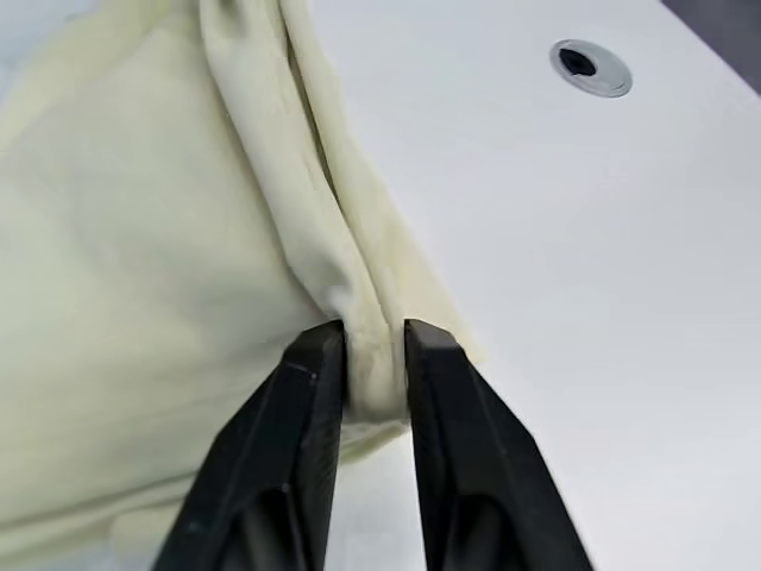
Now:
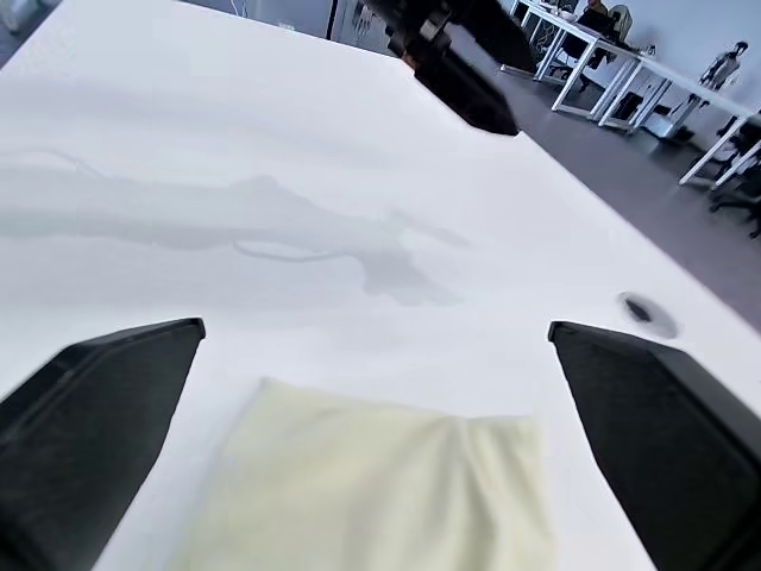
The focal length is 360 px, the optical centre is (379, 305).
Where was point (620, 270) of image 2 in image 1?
[564, 21]
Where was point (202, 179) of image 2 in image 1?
out of view
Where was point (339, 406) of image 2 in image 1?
[22, 207]
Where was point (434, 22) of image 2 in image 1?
out of view
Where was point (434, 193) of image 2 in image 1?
out of view
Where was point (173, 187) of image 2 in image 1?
out of view
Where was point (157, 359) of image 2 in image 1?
on the gripper
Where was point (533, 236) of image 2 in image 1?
out of view
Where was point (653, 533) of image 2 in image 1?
on the gripper
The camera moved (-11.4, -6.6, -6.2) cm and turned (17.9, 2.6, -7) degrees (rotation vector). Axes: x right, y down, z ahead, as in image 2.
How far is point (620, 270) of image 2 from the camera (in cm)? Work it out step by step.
Match in image 1: (564, 21)
Lens distortion: small
Without the rotation = (564, 21) rotated by (-17.9, -2.6, 7) degrees = (539, 193)
Disparity in x = 539 - 620 = -81 px
Pixels from centre = 539 - 379 = 160 px
Depth = (focal length * move right - pixels from centre * move ahead) / disparity = (360 * (-11.4) - 160 * (-6.2)) / (-81) = (-4104 - (-992)) / (-81) = -3112 / (-81) = 38.4 cm
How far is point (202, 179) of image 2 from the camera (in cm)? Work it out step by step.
Match in image 1: out of view, so can't triangulate
Depth by eye: about 30.1 cm
